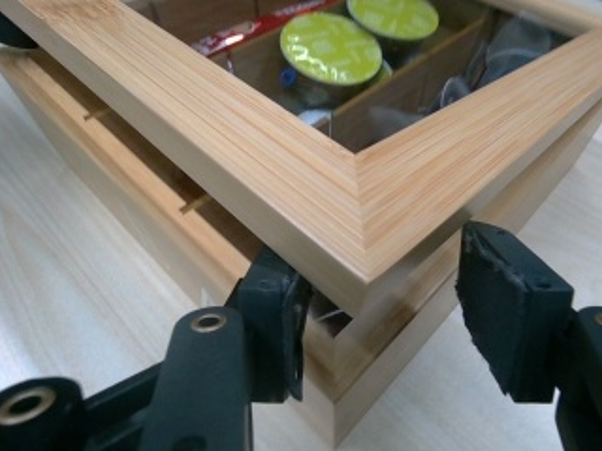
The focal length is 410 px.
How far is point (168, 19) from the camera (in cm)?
23.4
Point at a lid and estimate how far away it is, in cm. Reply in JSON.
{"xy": [328, 47], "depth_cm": 20.9}
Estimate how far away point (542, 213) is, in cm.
24.1
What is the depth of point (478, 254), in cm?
8.6
